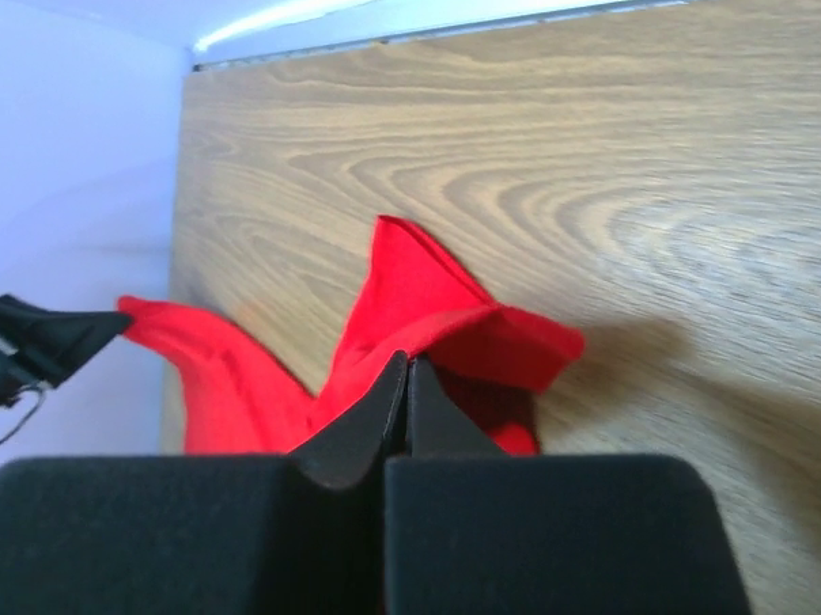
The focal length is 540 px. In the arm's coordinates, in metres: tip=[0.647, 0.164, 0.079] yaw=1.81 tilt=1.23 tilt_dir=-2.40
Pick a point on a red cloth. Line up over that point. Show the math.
Red cloth: pixel (420, 303)
Going straight down, the gripper lands at: (504, 359)
Offset right in the picture: about -0.069 m
Offset up in the picture: about 0.023 m
Picture right, in the arm's axes = (cos(yaw), sin(yaw)) = (cos(1.81), sin(1.81)) = (-0.237, 0.972)
Picture up, in the arm's axes = (-sin(yaw), cos(yaw)) = (-0.972, -0.237)
Move = offset right * picture right + offset up * picture up = -0.069 * (-0.237, 0.972) + 0.023 * (-0.972, -0.237) = (-0.006, -0.073) m
Goal = tip + move = (0.647, 0.164) + (-0.006, -0.073) = (0.641, 0.091) m
Length of the move = sqrt((-0.006)^2 + (-0.073)^2) = 0.073 m
Already lined up (within 0.02 m)? 0.073 >= 0.02, so no
